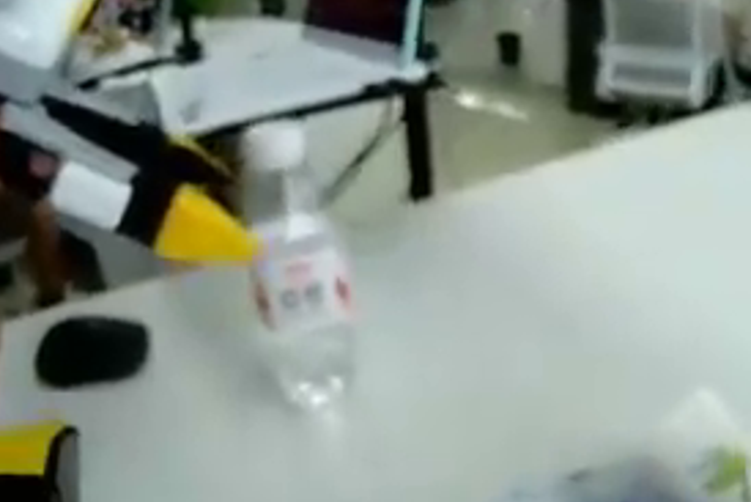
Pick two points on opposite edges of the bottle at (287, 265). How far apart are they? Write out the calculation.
Actual size: about 5.1 cm
Edge pixels: (253, 270), (343, 259)
Size in the image = sqrt((343 - 253)^2 + (270 - 259)^2) = 91 px
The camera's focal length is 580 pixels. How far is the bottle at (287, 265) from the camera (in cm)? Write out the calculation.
Depth = focal length * actual size / size in the image = 580 * 5.1 / 91 = 32.5 cm
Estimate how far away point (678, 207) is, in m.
0.576
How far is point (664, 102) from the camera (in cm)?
244.2
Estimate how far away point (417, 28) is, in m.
0.563
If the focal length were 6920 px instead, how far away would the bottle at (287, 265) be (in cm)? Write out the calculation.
Depth = focal length * actual size / size in the image = 6920 * 5.1 / 91 = 387.8 cm
